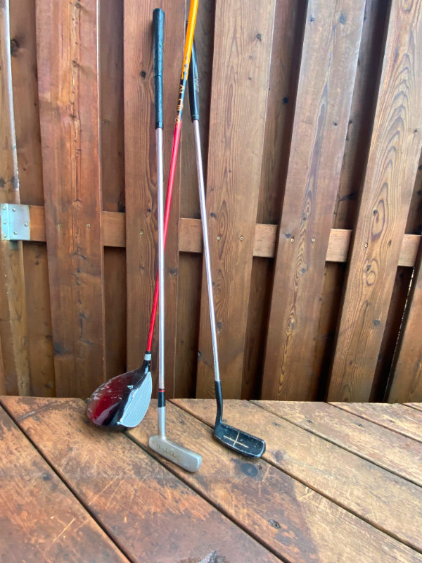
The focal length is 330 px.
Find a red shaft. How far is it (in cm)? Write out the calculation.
Location: (165, 223)
Endpoints: (148, 350), (180, 119)
Size in the image = sqrt((180 - 148)^2 + (350 - 119)^2) = 233 px
Physical size ≈ 48.9 cm
Depth = focal length * physical size / size in the image = 330 * 48.9 / 233 = 69.3 cm
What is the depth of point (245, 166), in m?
0.774
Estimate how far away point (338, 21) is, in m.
0.717
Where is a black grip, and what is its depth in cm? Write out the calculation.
Location: (158, 64)
Endpoints: (157, 8), (160, 127)
Size in the image = sqrt((160 - 157)^2 + (127 - 8)^2) = 119 px
Physical size ≈ 24.0 cm
Depth = focal length * physical size / size in the image = 330 * 24.0 / 119 = 66.6 cm
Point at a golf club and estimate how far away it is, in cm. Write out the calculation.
Location: (160, 440)
Endpoints: (156, 10), (177, 464)
Size in the image = sqrt((177 - 156)^2 + (464 - 10)^2) = 454 px
Physical size ≈ 83.2 cm
Depth = focal length * physical size / size in the image = 330 * 83.2 / 454 = 60.5 cm
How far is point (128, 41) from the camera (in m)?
0.708
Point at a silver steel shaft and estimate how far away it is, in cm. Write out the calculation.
Location: (207, 243)
Endpoints: (196, 121), (217, 381)
Size in the image = sqrt((217 - 196)^2 + (381 - 121)^2) = 261 px
Physical size ≈ 55.3 cm
Depth = focal length * physical size / size in the image = 330 * 55.3 / 261 = 69.9 cm
